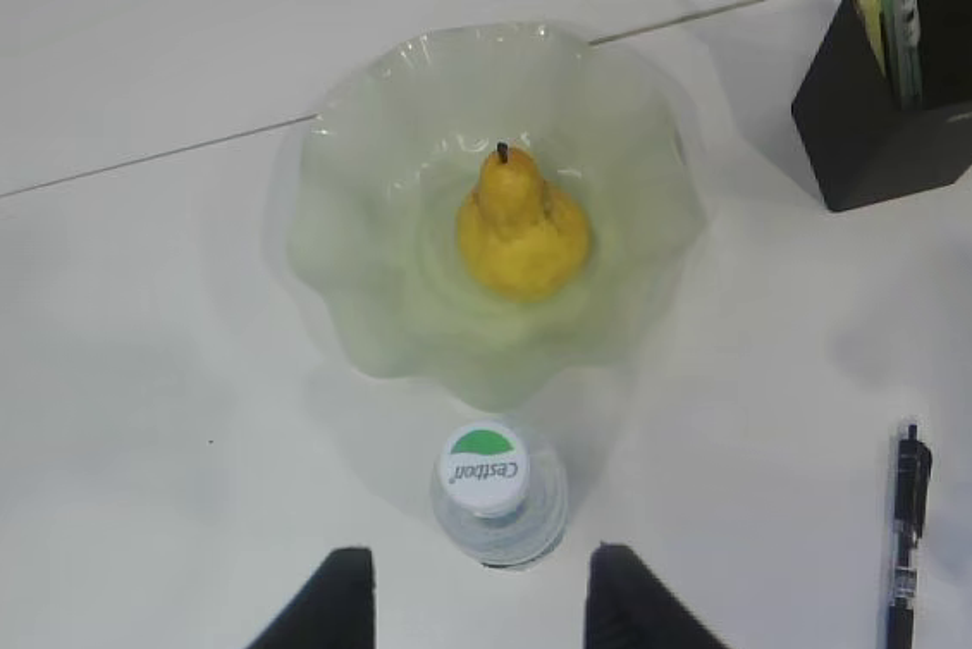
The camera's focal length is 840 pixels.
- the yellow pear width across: 7 centimetres.
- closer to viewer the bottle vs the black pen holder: The bottle.
